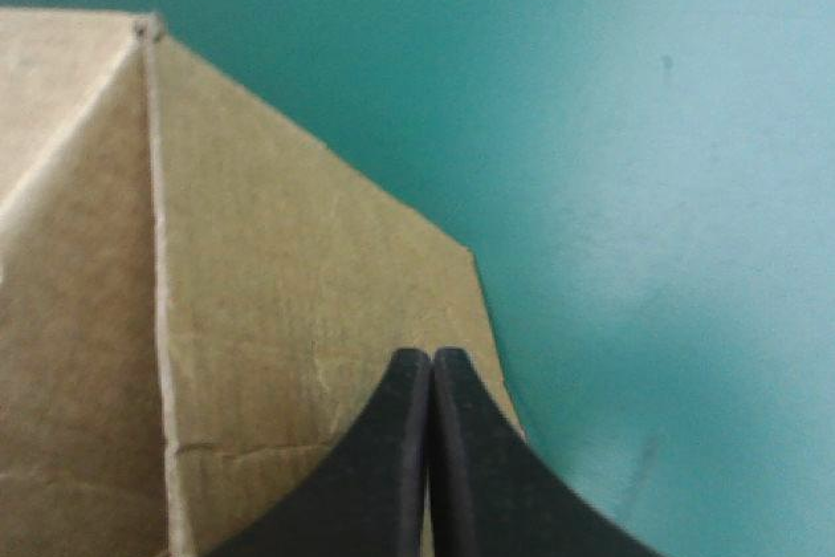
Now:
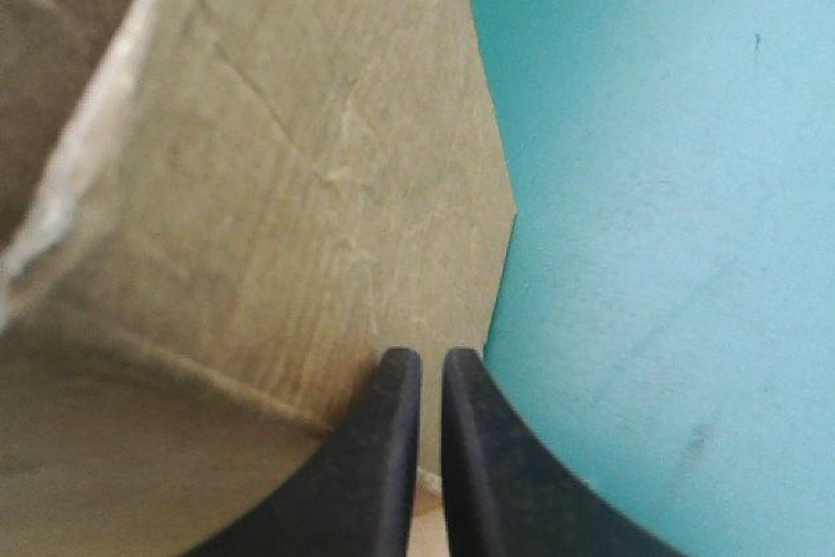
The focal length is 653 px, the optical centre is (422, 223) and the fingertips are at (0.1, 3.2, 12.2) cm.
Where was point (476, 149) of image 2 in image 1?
[418, 257]
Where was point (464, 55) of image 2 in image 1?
[372, 209]
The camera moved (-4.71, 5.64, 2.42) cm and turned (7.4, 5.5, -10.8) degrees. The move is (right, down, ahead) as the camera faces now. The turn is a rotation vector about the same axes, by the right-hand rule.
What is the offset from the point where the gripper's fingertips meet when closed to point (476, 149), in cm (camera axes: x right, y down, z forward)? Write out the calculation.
Match in image 1: (418, 257)
Lens distortion: small
Corrected for the turn = (418, 257) rotated by (-7.4, -5.5, 10.8) degrees = (340, 335)
Shift in y = 335 - 149 = 186 px
Pixels from centre = 335 - 223 = 112 px
Depth = (focal length · move down - pixels from centre · move ahead) / shift = (653 · 5.64 - 112 · 2.42) / 186 = (3682.92 - 271.04) / 186 = 3411.88 / 186 = 18.3 cm
Right of the camera = (x - centre x) · depth / focal length = (476 - 422) · 18.3 / 653 = 1.5 cm
Down from the camera = (y - centre y) · depth / focal length = (149 - 223) · 18.3 / 653 = -2.1 cm
Offset = (right, down, depth) - fingertips = (1.5, -2.1, 18.3) - (0.1, 3.2, 12.2) = (1.4, -5.3, 6.1) cm
Would the fingertips close on that exact spot? no
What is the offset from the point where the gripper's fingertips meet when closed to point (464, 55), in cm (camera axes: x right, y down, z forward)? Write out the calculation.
Match in image 1: (372, 209)
Lens distortion: small
Corrected for the turn = (372, 209) rotated by (-7.4, -5.5, 10.8) degrees = (304, 278)
Shift in y = 278 - 55 = 223 px
Pixels from centre = 278 - 223 = 55 px
Depth = (focal length · move down - pixels from centre · move ahead) / shift = (653 · 5.64 - 55 · 2.42) / 223 = (3682.92 - 133.1) / 223 = 3549.82 / 223 = 15.9 cm
Right of the camera = (x - centre x) · depth / focal length = (464 - 422) · 15.9 / 653 = 1.0 cm
Down from the camera = (y - centre y) · depth / focal length = (55 - 223) · 15.9 / 653 = -4.1 cm
Offset = (right, down, depth) - fingertips = (1.0, -4.1, 15.9) - (0.1, 3.2, 12.2) = (0.9, -7.3, 3.7) cm
Would the fingertips close on that exact spot? no
